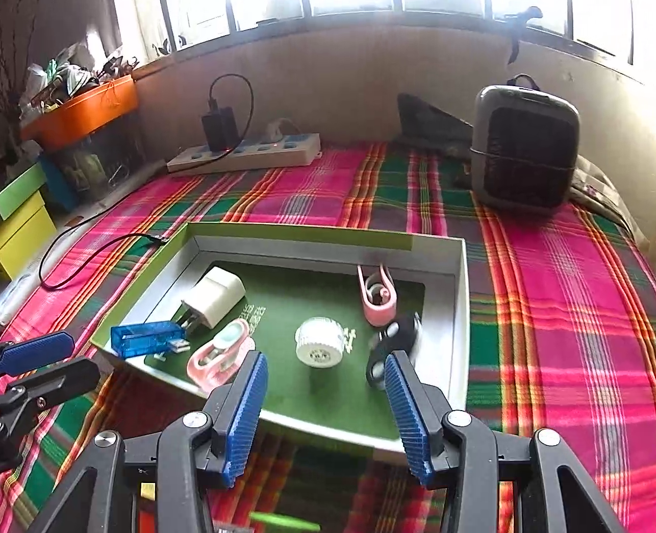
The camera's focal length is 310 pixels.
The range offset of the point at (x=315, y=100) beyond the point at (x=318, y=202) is 13 centimetres.
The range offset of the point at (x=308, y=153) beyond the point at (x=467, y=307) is 26 centimetres.
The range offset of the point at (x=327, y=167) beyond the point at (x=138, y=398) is 24 centimetres.
